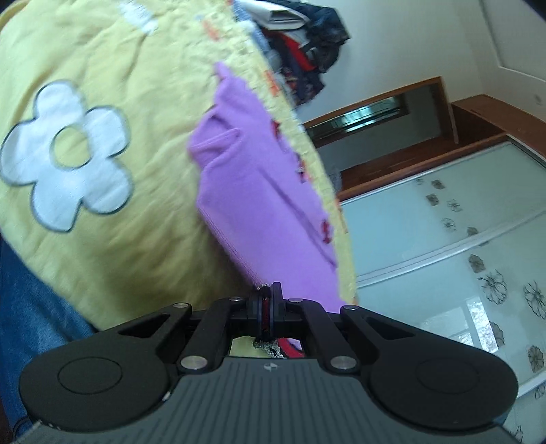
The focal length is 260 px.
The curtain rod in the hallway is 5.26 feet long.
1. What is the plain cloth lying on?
On a flowered bedspread
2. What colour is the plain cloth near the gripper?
Purple
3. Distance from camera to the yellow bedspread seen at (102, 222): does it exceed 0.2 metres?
nope
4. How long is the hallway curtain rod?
The hallway curtain rod is 5.26 feet long.
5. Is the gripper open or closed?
Closed
